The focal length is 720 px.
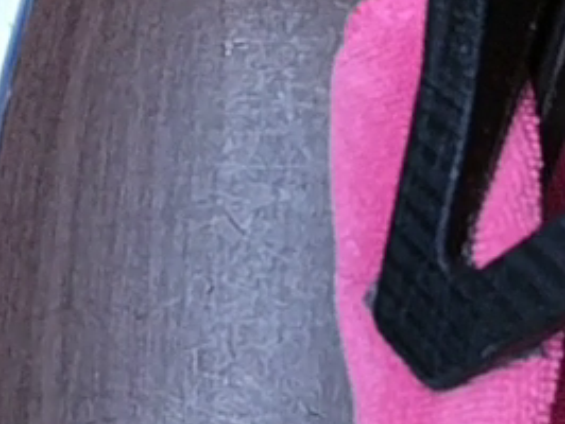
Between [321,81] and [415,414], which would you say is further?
[321,81]

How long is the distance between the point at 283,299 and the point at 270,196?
0.066 feet

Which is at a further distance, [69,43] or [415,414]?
[69,43]

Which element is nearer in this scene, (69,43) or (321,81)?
(321,81)

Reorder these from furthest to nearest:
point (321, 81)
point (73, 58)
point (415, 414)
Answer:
point (73, 58)
point (321, 81)
point (415, 414)

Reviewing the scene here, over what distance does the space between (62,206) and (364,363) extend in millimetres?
84

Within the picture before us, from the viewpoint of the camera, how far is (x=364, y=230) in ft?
0.320

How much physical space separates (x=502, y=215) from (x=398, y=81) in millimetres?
26

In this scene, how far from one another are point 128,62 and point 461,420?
0.110 meters

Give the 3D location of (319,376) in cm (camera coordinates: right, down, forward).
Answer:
(0.6, 2.9, 12.6)

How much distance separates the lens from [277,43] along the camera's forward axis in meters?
0.146

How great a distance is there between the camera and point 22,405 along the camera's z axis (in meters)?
0.142

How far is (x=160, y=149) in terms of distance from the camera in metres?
0.147

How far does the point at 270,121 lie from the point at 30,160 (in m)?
0.057

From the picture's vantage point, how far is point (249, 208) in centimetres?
13.8

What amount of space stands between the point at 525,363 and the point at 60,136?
0.115 metres

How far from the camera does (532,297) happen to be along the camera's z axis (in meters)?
0.072

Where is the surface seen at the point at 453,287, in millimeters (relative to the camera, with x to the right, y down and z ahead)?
(20, 9, 81)

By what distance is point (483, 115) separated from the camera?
0.262 ft

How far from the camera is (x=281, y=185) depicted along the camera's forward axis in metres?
0.138

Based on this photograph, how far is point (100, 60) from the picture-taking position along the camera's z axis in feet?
0.519

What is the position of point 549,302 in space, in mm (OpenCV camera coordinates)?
(27, 9, 71)

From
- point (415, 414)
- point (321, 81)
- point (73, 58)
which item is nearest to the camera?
point (415, 414)
